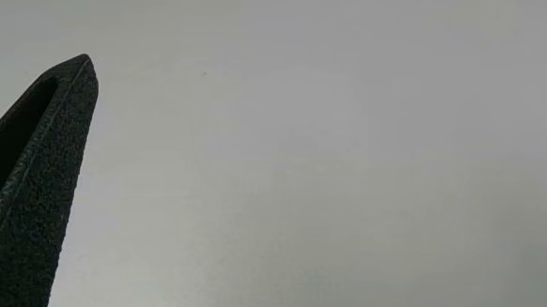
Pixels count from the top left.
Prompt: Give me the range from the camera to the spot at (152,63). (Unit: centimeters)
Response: 33.2cm

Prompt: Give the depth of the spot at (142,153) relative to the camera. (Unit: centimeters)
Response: 28.7cm

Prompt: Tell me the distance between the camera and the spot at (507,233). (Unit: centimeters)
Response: 24.4cm

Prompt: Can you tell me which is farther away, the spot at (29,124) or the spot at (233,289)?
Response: The spot at (233,289)

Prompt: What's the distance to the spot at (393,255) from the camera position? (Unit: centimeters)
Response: 24.1cm

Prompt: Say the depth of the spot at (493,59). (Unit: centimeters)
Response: 31.7cm

